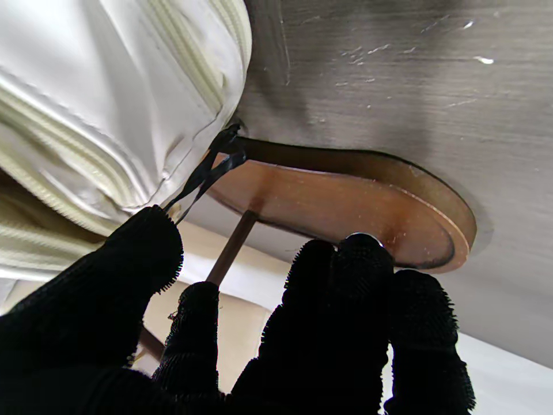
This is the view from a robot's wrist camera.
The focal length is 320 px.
Prompt: Find the depth of the spot at pixel (299, 116).
Response: 156 millimetres

Prompt: Is it more than 100 millimetres from the camera to the spot at pixel (496, 297)? True or false?
Response: True

Prompt: dist the spot at pixel (539, 293) to the spot at pixel (120, 253)?
Response: 228 millimetres

Prompt: How far is the spot at pixel (268, 121) from where the picture was taken?
Response: 173 millimetres

